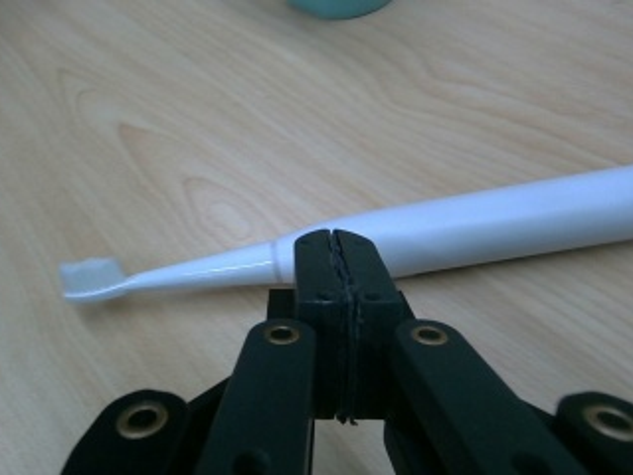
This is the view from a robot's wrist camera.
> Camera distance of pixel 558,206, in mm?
Looks like 146 mm.
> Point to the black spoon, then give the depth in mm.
This image doesn't seem to have a black spoon in it.
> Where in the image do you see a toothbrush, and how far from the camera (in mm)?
491,222, 147 mm
